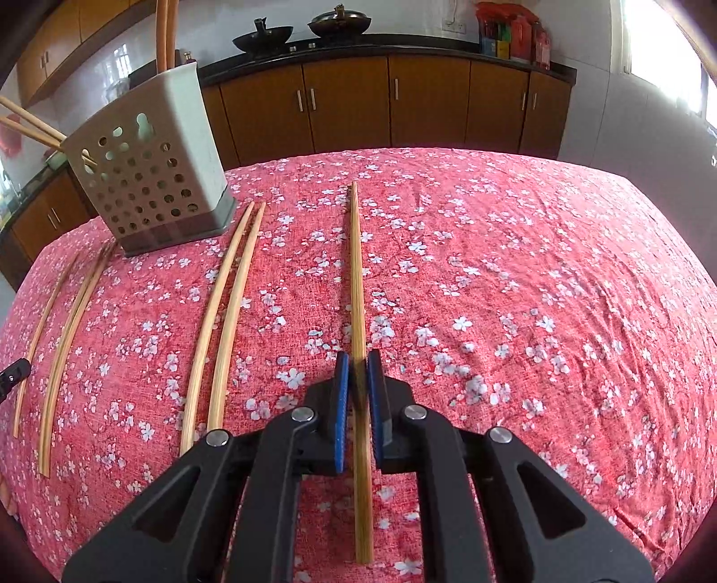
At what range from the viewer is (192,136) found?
0.150 m

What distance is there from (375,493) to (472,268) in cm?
14.3

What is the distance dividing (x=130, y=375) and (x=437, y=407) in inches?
7.24

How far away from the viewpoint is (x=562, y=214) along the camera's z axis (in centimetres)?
21.4

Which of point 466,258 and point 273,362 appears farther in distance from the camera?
point 466,258

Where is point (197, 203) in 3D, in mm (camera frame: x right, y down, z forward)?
(-128, -70, 187)

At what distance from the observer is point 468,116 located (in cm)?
114.6

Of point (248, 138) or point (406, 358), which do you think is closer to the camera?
point (406, 358)

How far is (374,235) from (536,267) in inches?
4.80

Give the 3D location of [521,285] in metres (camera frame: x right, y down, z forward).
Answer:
(0.107, -0.004, 0.158)

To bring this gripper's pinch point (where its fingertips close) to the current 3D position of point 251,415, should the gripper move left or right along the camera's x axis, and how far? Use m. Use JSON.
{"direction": "left", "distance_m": 0.052}

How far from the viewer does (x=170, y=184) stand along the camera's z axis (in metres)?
0.167

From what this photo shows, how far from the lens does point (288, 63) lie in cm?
86.3

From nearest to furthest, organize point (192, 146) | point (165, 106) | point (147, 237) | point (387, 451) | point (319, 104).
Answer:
point (387, 451) < point (165, 106) < point (192, 146) < point (147, 237) < point (319, 104)

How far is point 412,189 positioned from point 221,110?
4.061 feet

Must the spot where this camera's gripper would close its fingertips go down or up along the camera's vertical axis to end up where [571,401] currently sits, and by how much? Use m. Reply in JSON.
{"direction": "down", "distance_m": 0.021}

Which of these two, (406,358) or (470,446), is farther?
(406,358)

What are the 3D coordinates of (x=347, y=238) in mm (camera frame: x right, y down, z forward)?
(-8, -38, 196)

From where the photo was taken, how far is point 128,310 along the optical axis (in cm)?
16.3

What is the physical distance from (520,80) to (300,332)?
166.1 cm

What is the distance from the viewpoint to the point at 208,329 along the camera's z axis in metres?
0.145

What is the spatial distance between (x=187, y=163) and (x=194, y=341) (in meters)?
0.126

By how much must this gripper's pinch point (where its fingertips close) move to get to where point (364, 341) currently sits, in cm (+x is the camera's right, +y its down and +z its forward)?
(0.3, -1.1, 1.0)

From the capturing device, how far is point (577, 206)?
0.227 m

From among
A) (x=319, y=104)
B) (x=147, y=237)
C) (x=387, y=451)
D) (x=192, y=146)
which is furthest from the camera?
(x=319, y=104)

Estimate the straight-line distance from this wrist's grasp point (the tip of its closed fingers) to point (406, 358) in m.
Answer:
0.024

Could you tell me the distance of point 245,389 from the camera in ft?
0.413
